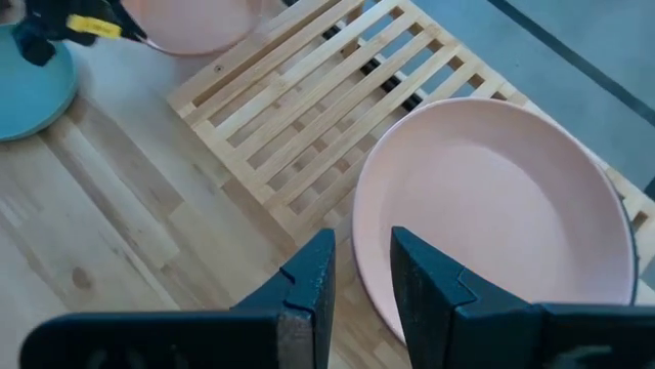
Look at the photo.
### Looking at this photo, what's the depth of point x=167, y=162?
roughly 457 millimeters

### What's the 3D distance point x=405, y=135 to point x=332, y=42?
roughly 144 millimeters

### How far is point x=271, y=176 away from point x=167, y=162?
roughly 248 millimeters

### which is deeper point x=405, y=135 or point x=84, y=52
point x=84, y=52

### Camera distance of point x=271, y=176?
roughly 284 millimeters

